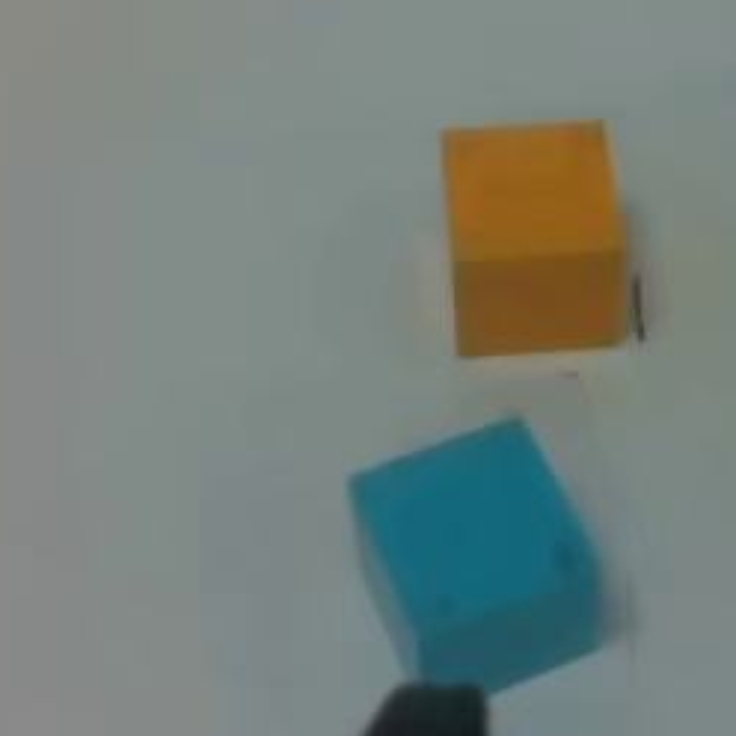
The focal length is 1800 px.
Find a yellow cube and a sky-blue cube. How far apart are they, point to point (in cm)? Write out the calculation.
Yellow cube: at (535, 227), depth: about 41.9 cm
Sky-blue cube: at (476, 547), depth: about 36.8 cm
Offset across the image: about 6.9 cm
Depth offset = 41.9 - 36.8 = 5.1 cm
Total distance = sqrt(offset across the image^2 + depth offset^2) = sqrt(6.9^2 + 5.1^2) = 8.6 cm
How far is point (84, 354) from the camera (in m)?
0.438
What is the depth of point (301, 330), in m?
0.446
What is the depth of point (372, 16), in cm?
51.5
